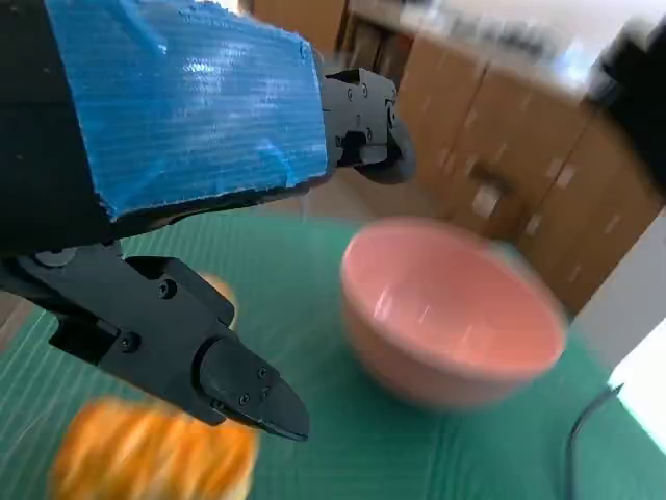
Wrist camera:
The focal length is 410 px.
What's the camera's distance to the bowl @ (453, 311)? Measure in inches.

Looks like 16.3 in.

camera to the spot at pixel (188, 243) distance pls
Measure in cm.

I'd estimate 44.9 cm.

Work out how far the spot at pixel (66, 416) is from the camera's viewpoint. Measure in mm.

Roughly 270 mm.

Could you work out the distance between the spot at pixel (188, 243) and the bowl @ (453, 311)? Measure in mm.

Straight line: 291 mm.

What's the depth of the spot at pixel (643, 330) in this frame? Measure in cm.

That's 101.6 cm.

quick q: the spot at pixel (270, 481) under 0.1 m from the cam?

No

